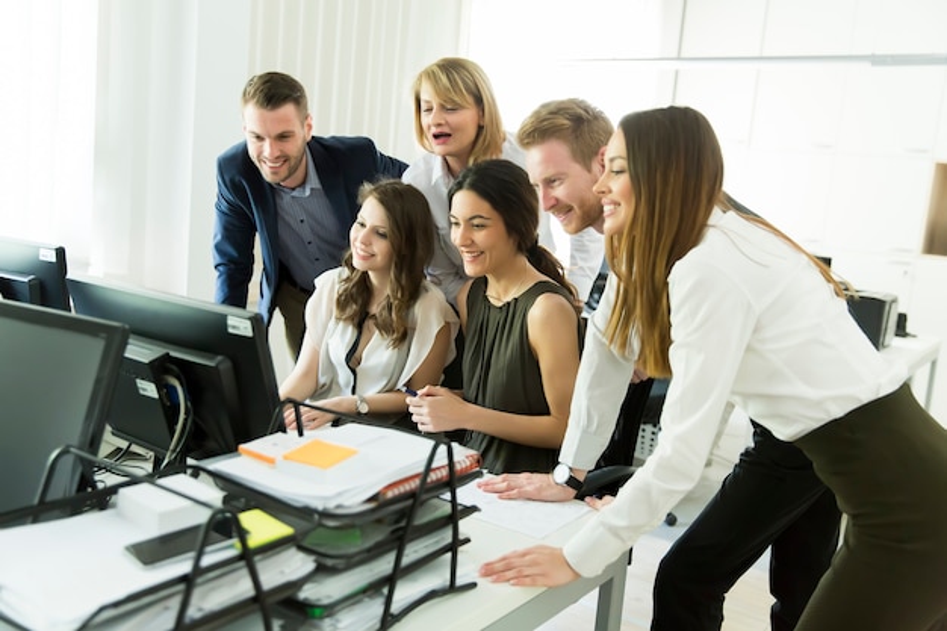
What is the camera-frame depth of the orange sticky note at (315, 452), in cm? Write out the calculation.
Edges: (282, 457), (356, 451)
Actual span parallel to the image plane ≈ 8.6 cm
Span in the image = √((356 − 282)² + (457 − 451)²) = 74 px
Focal length ≈ 880 px
Depth = focal length × actual span ÷ span in the image = 880 × 8.6 ÷ 74 = 102.3 cm
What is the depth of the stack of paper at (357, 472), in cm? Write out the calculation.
Edges: (227, 477), (466, 448)
Actual span parallel to the image plane ≈ 27.3 cm
Span in the image = √((466 − 227)² + (477 − 448)²) = 241 px
Depth = focal length × actual span ÷ span in the image = 880 × 27.3 ÷ 241 = 99.7 cm
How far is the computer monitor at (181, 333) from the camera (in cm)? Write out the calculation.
Edges: (73, 276), (266, 433)
Actual span parallel to the image plane ≈ 35.8 cm
Span in the image = √((266 − 73)² + (433 − 276)²) = 249 px
Depth = focal length × actual span ÷ span in the image = 880 × 35.8 ÷ 249 = 126.5 cm
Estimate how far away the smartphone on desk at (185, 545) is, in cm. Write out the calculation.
Edges: (131, 555), (232, 526)
Actual span parallel to the image plane ≈ 10.2 cm
Span in the image = √((232 − 131)² + (555 − 526)²) = 105 px
Depth = focal length × actual span ÷ span in the image = 880 × 10.2 ÷ 105 = 85.5 cm
